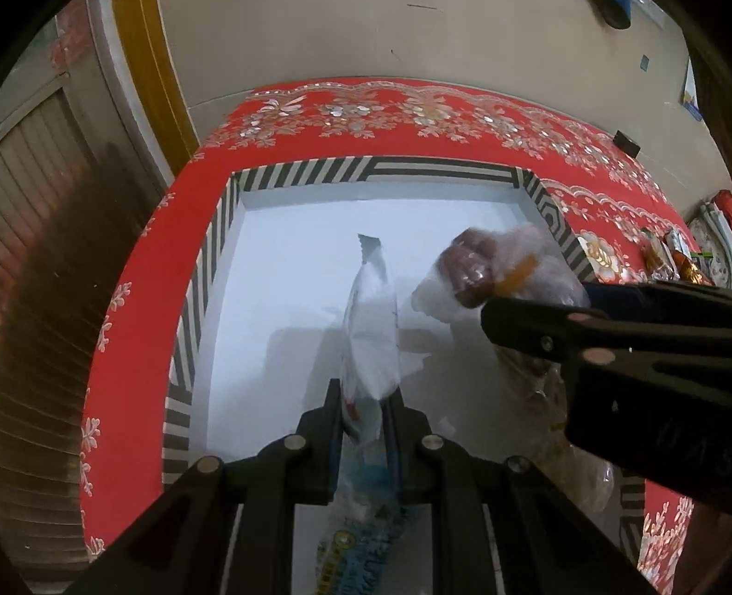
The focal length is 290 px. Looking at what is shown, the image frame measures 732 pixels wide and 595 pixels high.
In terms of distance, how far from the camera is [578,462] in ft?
0.249

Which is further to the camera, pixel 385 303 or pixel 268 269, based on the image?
pixel 268 269

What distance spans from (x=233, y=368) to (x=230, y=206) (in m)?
0.104

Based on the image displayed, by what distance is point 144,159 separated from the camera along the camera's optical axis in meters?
0.362

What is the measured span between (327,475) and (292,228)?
0.518 feet

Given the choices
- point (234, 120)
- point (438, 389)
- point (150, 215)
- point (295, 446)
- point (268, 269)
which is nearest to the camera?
point (295, 446)

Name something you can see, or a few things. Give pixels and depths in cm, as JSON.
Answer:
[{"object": "white packet", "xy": [370, 338], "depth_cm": 8.3}]

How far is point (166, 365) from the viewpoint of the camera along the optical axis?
0.445ft

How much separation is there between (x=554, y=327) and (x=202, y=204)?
255 mm

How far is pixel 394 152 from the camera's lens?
9.57 inches

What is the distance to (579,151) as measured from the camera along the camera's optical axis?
30.5 cm

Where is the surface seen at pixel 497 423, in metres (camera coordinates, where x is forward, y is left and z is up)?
(0.121, -0.066, -0.062)

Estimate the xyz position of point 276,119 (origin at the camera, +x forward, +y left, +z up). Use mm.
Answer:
(292, 109, 223)

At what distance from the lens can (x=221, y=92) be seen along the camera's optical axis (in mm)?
395

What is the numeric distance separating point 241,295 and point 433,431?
0.129 metres

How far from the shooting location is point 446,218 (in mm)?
192

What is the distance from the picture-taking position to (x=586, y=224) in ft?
0.689

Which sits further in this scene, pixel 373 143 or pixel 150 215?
pixel 150 215
